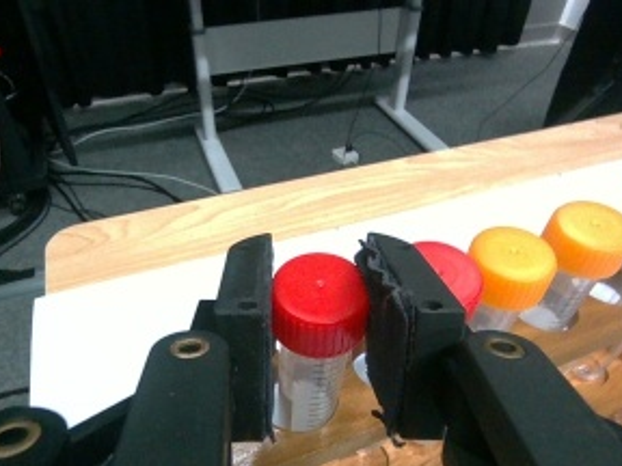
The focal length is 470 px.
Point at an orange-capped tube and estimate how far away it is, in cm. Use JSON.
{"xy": [515, 257], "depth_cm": 11.6}
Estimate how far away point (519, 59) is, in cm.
233.2
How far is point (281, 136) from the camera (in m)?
1.739
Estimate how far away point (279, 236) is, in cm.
35.6
